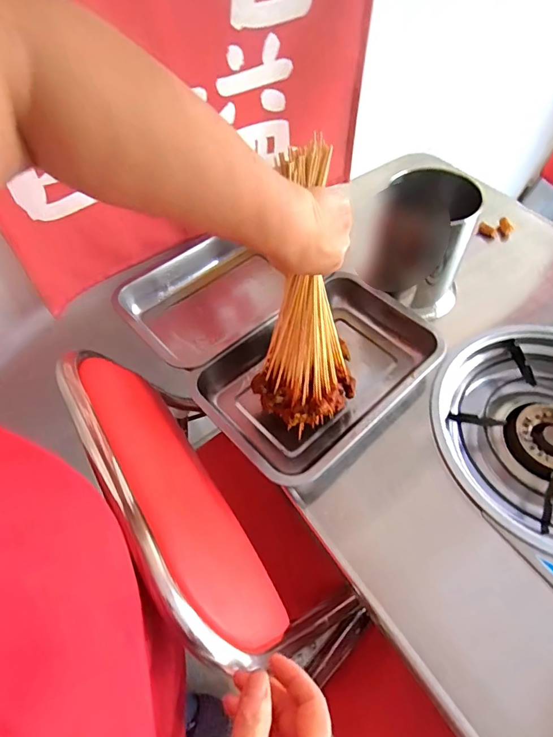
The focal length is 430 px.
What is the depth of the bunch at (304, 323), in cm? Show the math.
Endpoints: (280, 152), (307, 427)
Physical span ~ 29.6 cm
Apparent span = sqrt((307 - 280)**2 + (427 - 152)**2) = 276 px
Distance = focal length * physical span / apparent span = 430 * 29.6 / 276 = 46.1 cm
